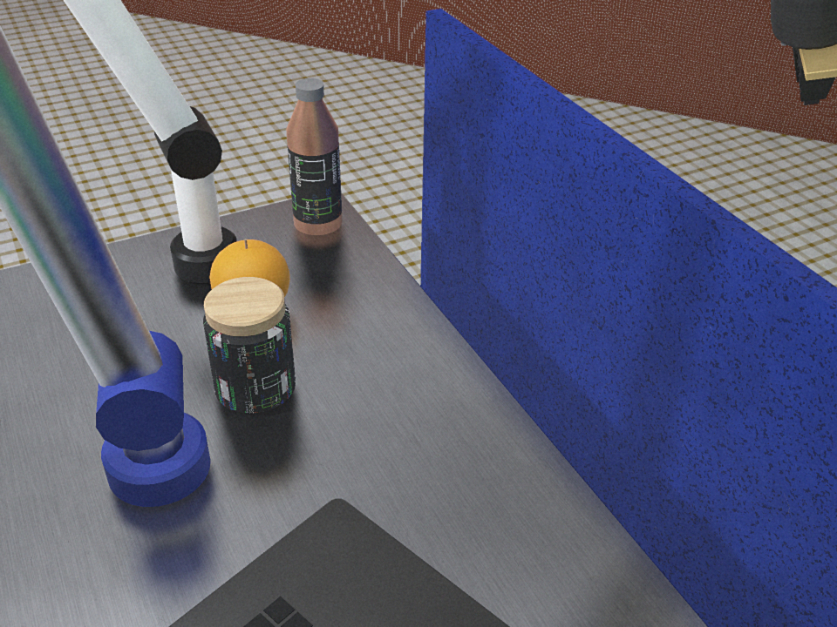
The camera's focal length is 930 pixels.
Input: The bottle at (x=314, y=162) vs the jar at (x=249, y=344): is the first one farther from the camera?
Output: Yes.
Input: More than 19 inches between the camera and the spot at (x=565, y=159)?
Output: Yes.
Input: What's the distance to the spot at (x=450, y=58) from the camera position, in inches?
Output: 41.7
